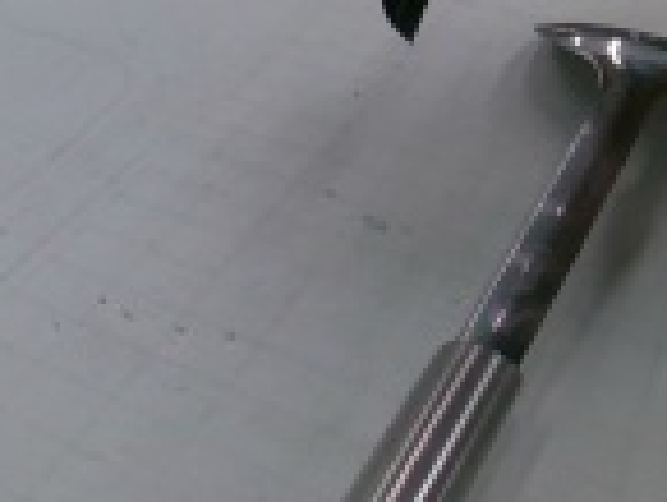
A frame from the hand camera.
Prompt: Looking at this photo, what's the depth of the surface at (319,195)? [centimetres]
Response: 34.2 cm

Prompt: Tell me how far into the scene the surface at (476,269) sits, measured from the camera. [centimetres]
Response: 32.1 cm

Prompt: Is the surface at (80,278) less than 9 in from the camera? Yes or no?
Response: no

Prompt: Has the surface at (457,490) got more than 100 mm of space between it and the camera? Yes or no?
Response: yes

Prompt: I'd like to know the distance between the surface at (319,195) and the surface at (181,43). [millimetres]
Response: 119 mm

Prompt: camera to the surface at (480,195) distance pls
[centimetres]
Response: 35.4 cm

